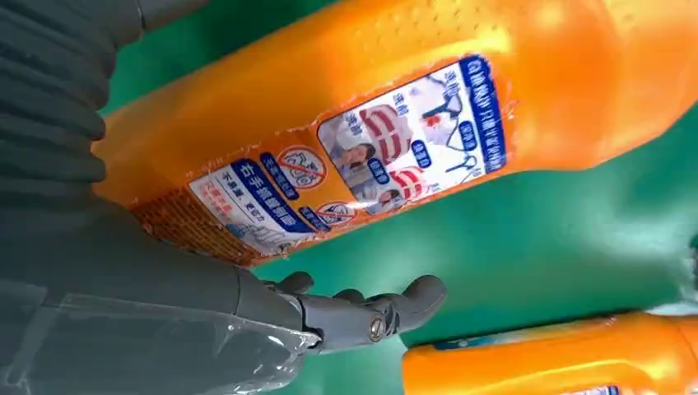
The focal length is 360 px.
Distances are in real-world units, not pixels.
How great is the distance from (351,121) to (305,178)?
0.082 feet

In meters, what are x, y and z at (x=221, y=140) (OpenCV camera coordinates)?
(-0.041, -0.019, 0.112)

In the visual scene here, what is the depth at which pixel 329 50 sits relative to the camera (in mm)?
99

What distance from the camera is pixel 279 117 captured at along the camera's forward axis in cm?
10.7

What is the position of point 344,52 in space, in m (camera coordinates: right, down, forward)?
(-0.001, -0.041, 0.099)

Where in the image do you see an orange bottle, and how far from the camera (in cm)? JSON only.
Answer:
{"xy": [329, 123], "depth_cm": 10.7}

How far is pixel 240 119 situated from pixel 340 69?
0.034m

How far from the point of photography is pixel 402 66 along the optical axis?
0.099m

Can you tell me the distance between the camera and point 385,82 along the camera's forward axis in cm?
10.1

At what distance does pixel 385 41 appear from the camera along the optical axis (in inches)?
3.85

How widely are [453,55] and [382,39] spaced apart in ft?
0.066

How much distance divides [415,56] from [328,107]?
0.028 m

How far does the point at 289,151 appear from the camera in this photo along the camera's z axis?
0.366 ft

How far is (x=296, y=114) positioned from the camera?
107 millimetres

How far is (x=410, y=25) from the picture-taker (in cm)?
9.6
